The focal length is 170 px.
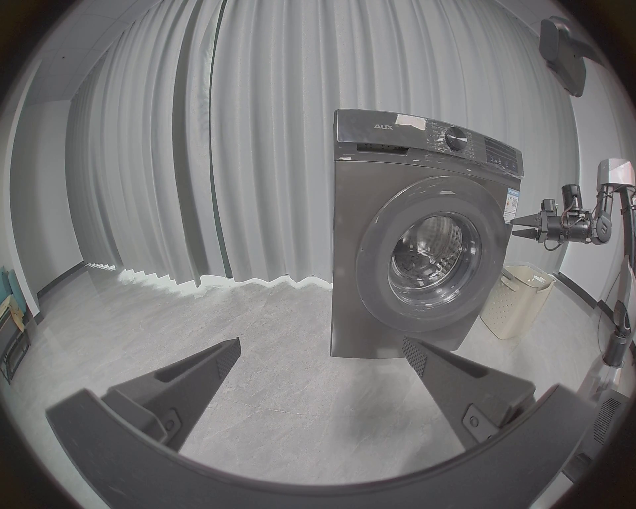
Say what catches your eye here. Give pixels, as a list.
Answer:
- white wall (39, 198)

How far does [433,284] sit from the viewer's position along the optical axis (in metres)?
0.55

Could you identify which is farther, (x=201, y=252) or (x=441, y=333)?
(x=201, y=252)

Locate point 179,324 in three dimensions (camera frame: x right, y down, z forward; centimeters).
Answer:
(-78.3, 40.5, 77.5)

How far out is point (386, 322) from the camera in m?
0.53

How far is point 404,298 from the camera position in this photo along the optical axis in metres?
0.50

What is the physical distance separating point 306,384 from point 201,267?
1.03 metres

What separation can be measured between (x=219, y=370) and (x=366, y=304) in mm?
486

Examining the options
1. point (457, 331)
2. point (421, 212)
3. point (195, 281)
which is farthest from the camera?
point (195, 281)

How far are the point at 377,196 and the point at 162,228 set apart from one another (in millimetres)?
1221

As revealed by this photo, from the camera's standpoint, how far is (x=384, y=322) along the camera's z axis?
53.2 centimetres

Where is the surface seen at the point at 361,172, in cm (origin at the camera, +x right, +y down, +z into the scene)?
(10.1, -18.6, 36.4)

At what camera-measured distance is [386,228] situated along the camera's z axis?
0.41 m

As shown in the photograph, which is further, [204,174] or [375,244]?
[204,174]

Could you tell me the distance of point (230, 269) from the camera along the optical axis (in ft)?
3.88

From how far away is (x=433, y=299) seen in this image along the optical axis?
495 mm

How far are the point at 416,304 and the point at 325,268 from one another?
2.156ft

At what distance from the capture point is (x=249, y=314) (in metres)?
0.90
